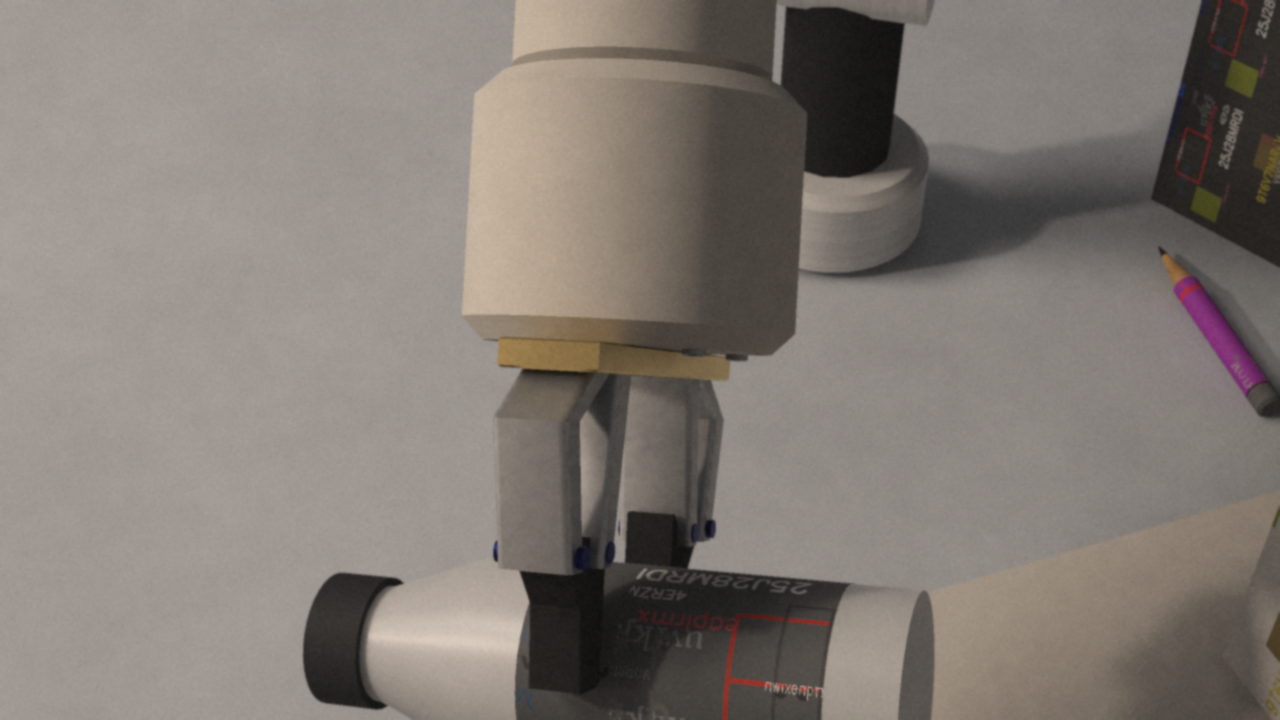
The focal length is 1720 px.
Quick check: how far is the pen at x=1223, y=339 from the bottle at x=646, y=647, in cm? 31.3cm
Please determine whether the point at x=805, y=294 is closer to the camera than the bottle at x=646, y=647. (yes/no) No
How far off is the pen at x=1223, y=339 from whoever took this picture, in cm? 58.4cm
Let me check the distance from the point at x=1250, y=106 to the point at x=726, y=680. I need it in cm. 35.7cm
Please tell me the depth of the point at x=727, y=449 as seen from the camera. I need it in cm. 55.8cm
